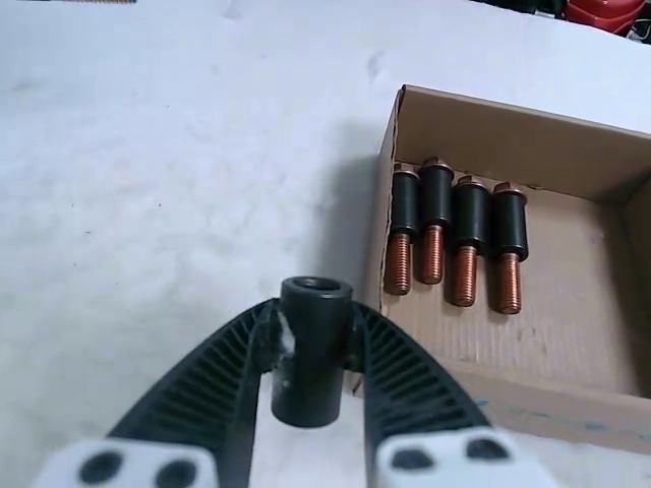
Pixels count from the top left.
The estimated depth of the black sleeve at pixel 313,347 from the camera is 12.5 centimetres.
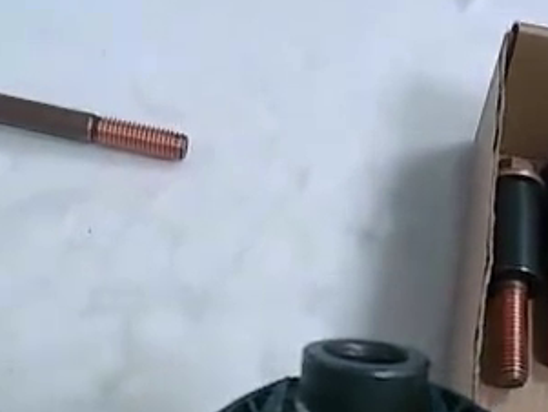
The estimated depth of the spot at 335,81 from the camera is 29.7 centimetres.
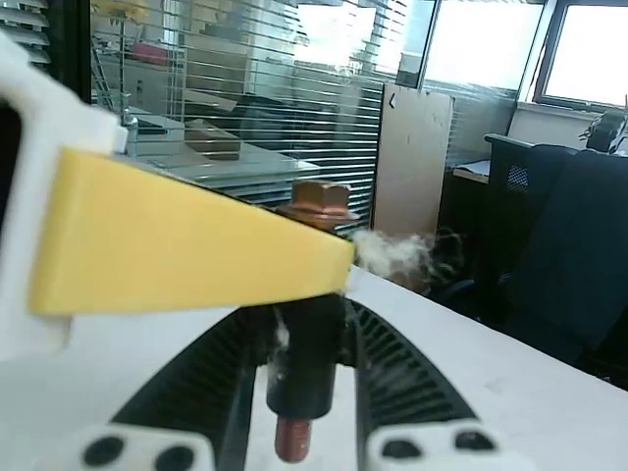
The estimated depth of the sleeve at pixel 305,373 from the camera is 12.4 centimetres.
